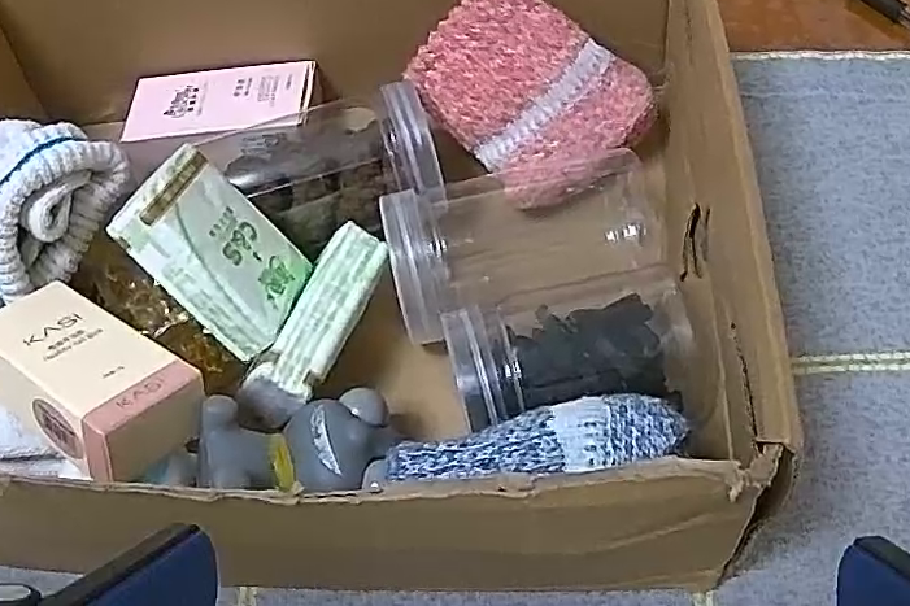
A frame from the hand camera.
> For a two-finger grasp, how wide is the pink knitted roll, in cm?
7.6cm
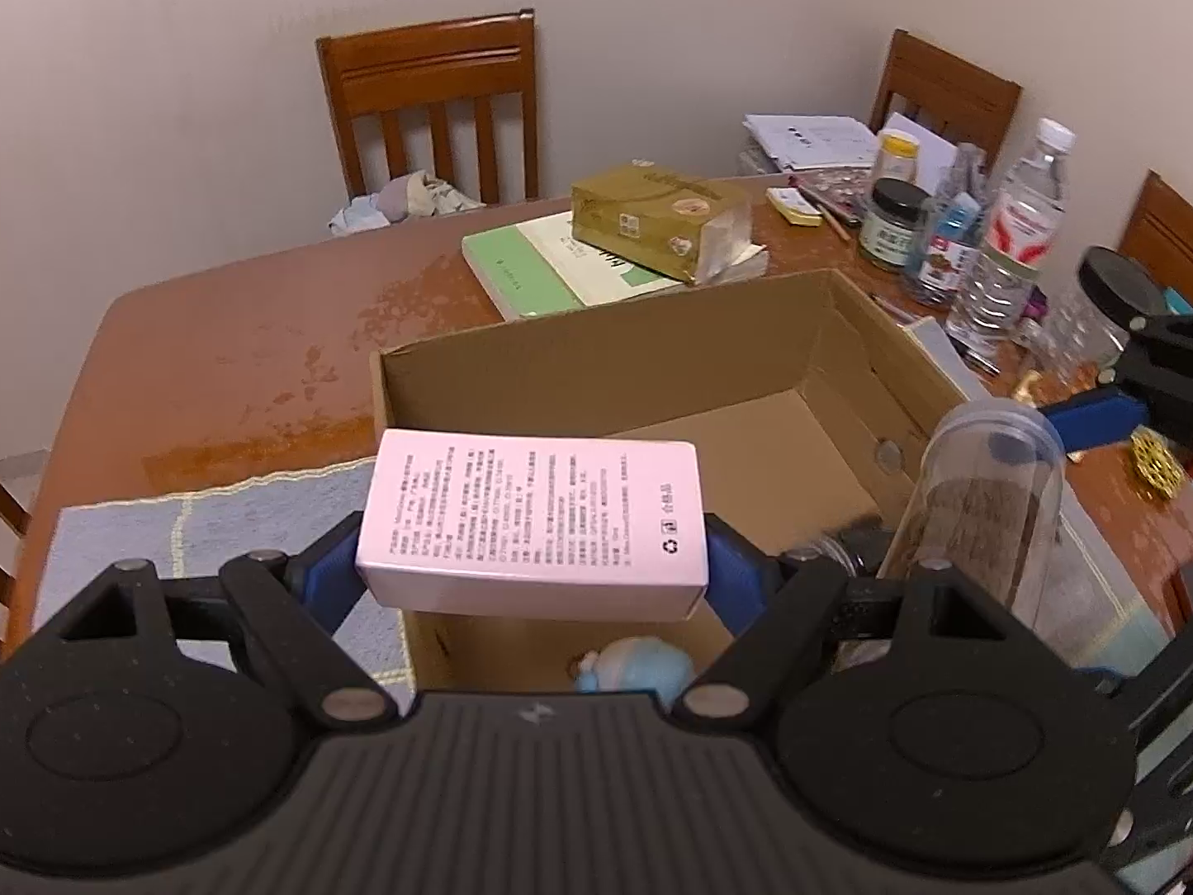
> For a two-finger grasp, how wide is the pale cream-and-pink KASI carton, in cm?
4.2cm
